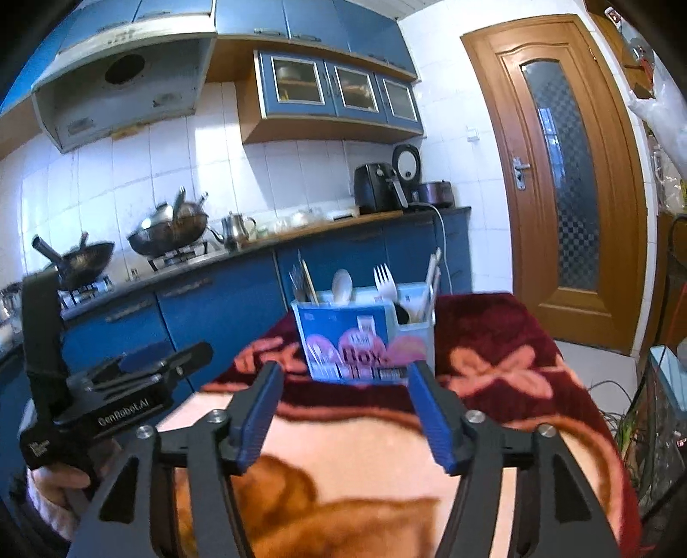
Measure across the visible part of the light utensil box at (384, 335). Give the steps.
Physical size ~ 18.3 cm
Endpoints: (300, 335), (433, 335)
Size in pixels = 433 - 300 = 133 px
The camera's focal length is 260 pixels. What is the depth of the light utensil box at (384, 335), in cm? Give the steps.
Distance from the camera = focal length * physical size / size in pixels = 260 * 18.3 / 133 = 35.8 cm
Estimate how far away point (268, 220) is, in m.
1.26
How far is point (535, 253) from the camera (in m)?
1.17
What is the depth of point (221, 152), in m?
1.05
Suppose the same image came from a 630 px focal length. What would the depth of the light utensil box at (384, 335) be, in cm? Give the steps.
Distance from the camera = focal length * physical size / size in pixels = 630 * 18.3 / 133 = 86.7 cm
